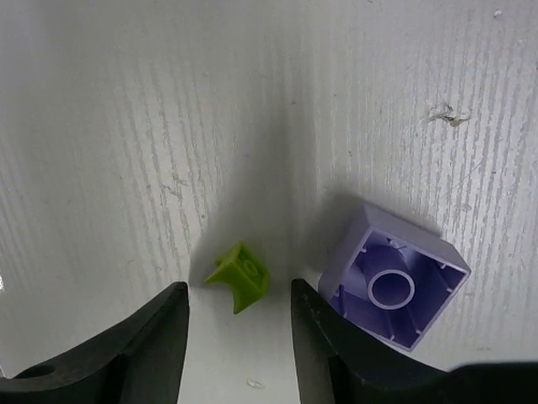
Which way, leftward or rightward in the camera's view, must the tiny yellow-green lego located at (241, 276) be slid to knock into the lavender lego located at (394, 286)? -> rightward
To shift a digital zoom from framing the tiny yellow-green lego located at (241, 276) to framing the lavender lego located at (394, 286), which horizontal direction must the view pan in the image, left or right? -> right
